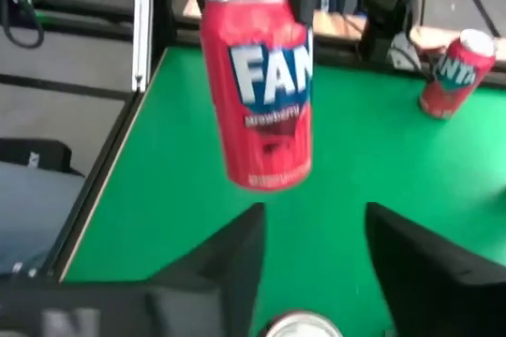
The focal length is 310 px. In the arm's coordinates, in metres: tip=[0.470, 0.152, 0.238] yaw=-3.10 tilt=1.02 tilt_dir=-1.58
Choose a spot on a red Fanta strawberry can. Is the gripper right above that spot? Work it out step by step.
Red Fanta strawberry can: at (256, 42)
Going straight down, the gripper lands at: (284, 334)
Offset right in the picture ≈ -0.031 m
Offset up in the picture ≈ 0.087 m
Picture right, in the arm's axes = (cos(yaw), sin(yaw)) = (cos(-3.10), sin(-3.10)) = (-0.999, -0.042)
Picture up, in the arm's axes = (-sin(yaw), cos(yaw)) = (0.042, -0.999)
Move = offset right × picture right + offset up × picture up = -0.031 × (-0.999, -0.042) + 0.087 × (0.042, -0.999) = (0.035, -0.086) m
Goal = tip + move = (0.470, 0.152) + (0.035, -0.086) = (0.505, 0.066) m
Length of the move = √(0.035² + (-0.086)²) = 0.093 m
Lined up (within 0.02 m)? 0.093 ≥ 0.02, so no
